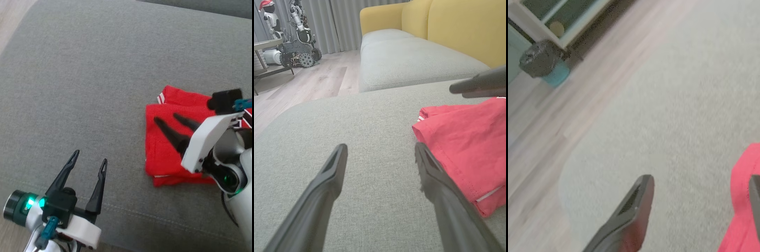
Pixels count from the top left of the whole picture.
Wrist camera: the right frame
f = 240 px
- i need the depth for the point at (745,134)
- 22 centimeters
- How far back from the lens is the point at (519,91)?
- 259 centimeters
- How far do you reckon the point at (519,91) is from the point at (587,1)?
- 105 centimeters
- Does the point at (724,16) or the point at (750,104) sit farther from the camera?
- the point at (724,16)
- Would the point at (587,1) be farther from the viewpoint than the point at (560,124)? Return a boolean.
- true
